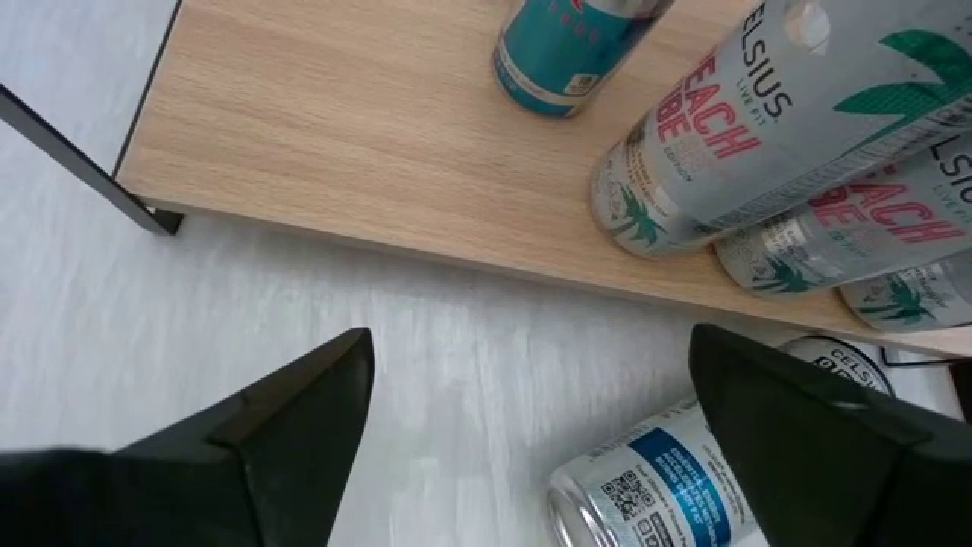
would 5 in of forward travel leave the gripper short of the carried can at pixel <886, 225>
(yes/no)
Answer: no
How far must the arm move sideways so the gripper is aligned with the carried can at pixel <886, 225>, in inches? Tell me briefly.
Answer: Maybe 4.7 in right.
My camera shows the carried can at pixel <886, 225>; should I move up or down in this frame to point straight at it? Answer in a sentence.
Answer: It has to go up to point at the carried can at pixel <886, 225>.
